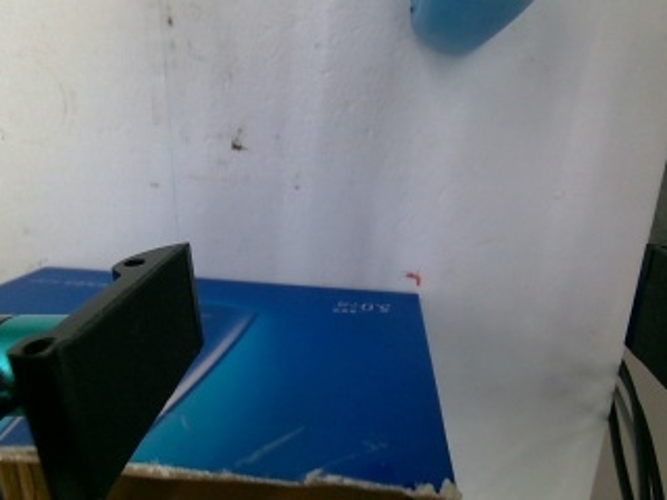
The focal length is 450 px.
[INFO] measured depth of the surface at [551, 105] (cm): 25
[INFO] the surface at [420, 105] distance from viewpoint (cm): 26
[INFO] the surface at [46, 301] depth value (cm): 26
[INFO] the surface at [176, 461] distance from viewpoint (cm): 14
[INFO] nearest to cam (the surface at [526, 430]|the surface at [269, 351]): surface at [269, 351]
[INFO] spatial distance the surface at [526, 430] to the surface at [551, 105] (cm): 22
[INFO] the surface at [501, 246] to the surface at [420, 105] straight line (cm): 10
